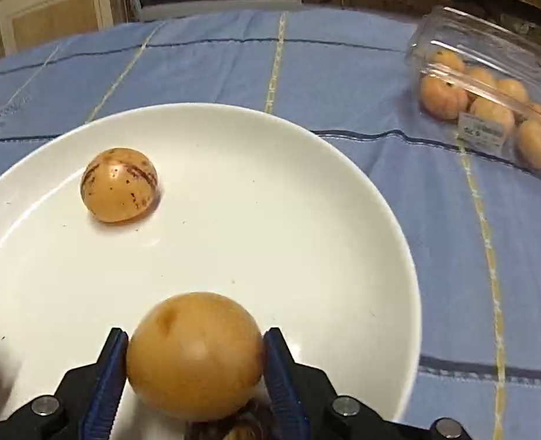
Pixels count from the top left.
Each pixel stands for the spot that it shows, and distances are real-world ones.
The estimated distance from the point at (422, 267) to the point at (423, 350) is 5 cm.
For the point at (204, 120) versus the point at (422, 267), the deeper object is the point at (204, 120).
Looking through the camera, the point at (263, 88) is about 30 cm away.
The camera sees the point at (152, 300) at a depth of 17 cm.
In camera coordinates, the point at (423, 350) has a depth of 16 cm.
